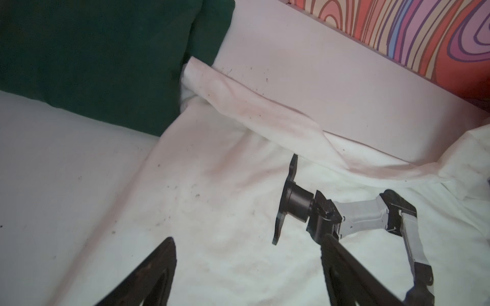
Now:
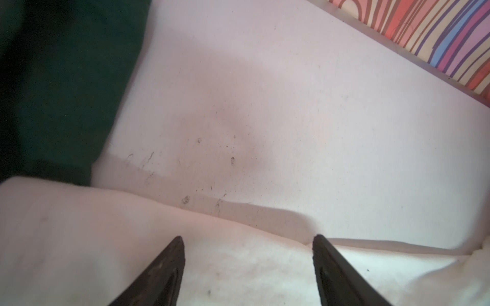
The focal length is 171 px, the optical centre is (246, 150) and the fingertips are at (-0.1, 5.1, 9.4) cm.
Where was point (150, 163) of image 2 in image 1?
[230, 73]
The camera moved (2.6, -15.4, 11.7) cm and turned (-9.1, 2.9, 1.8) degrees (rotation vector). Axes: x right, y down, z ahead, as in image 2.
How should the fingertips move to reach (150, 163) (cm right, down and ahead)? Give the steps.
Match in image 1: (230, 73)
Lens distortion: small, but non-square pixels can throw off triangulation
Depth by eye ≈ 11.7 cm
Right of the camera = (x − centre x) × depth ÷ focal length = (150 − 246) × 11.7 ÷ 171 = -6.6 cm
Down from the camera = (y − centre y) × depth ÷ focal length = (163 − 150) × 11.7 ÷ 171 = 0.9 cm
Offset = (right, down, depth) − fingertips = (-6.6, 0.9, 11.7) − (-0.1, 5.1, 9.4) = (-6.5, -4.2, 2.3) cm
Is that point where the fingertips would close? no
